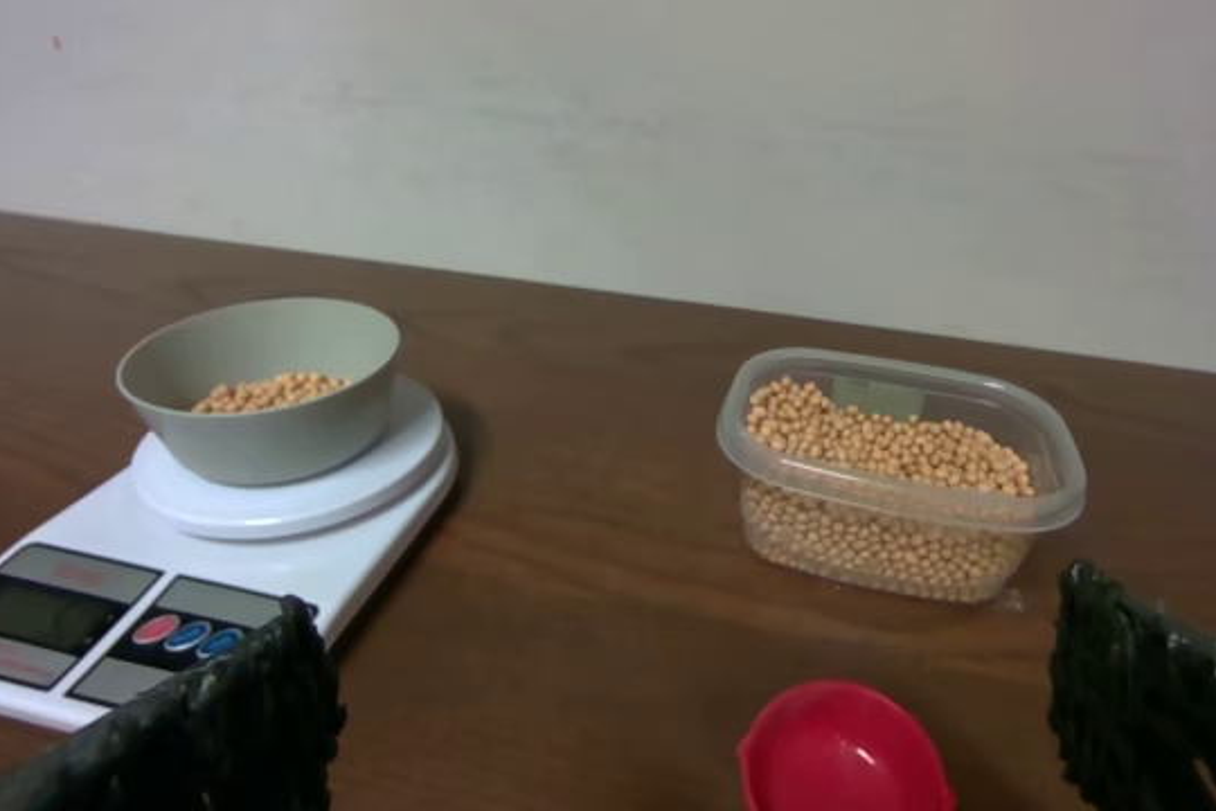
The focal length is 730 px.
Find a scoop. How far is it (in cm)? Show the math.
Location: (836, 753)
Edges: (741, 745), (933, 745)
Apparent span = 933 − 741 = 192 px
True span ≈ 6.3 cm
Distance = focal length × true span ÷ apparent span = 730 × 6.3 ÷ 192 = 24.0 cm
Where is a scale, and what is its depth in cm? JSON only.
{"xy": [124, 595], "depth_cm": 29.2}
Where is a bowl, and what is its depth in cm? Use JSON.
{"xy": [260, 339], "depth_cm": 38.4}
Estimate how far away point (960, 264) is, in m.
0.57
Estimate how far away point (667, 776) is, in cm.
26.1
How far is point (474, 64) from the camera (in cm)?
57.2
